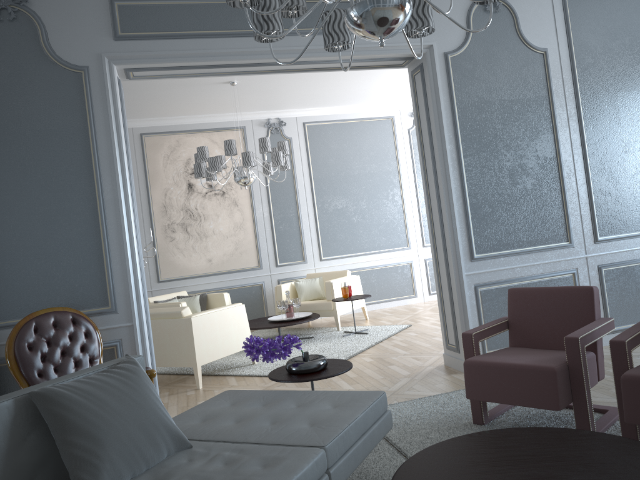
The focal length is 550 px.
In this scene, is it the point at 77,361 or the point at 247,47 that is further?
the point at 247,47

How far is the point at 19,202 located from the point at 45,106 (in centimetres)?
57

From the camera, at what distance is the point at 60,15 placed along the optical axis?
3205mm

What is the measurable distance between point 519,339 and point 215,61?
240cm

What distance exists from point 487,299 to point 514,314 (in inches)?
33.5

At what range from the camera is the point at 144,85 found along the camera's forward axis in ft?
17.9

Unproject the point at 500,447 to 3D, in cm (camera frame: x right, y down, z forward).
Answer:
(61, 73, 187)

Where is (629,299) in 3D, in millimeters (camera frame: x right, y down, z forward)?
(2266, 504, 4064)

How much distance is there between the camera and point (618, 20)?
13.7 feet

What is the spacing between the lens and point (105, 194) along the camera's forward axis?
3.22 meters

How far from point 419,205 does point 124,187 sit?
16.6 feet

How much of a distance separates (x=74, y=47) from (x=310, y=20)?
4.72ft

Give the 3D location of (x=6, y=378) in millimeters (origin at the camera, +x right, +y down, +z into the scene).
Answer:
(-1722, 814, 3045)

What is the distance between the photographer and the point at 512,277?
12.6 feet

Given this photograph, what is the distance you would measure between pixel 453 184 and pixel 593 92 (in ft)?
4.41

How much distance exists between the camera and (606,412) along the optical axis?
2.63m

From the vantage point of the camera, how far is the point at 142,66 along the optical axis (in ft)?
11.0

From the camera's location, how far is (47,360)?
2797 mm

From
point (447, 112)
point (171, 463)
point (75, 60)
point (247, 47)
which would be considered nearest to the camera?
point (171, 463)

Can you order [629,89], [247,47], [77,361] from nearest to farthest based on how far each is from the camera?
[77,361], [247,47], [629,89]

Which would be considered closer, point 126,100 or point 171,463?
point 171,463

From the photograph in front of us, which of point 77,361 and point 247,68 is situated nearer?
point 77,361

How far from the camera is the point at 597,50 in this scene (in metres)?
4.10
